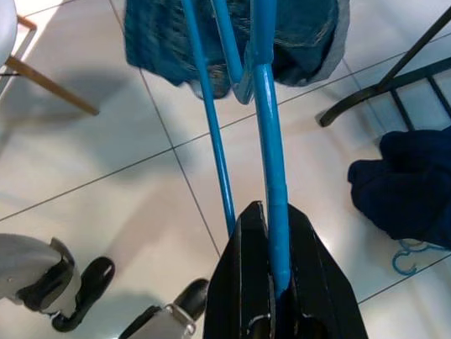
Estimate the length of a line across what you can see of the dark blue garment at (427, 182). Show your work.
Actual size ≈ 25.2 cm
Opposite edges: (420, 130), (437, 244)
Size in the image = √((437 − 420)² + (244 − 130)²) = 115 px
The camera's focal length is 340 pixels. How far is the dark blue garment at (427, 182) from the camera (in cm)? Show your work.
Depth = focal length × actual size / size in the image = 340 × 25.2 / 115 = 74.5 cm
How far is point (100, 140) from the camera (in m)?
0.887
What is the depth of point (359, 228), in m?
0.846
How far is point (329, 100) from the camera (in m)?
0.902
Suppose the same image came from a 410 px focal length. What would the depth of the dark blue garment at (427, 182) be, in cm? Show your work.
Depth = focal length × actual size / size in the image = 410 × 25.2 / 115 = 89.8 cm
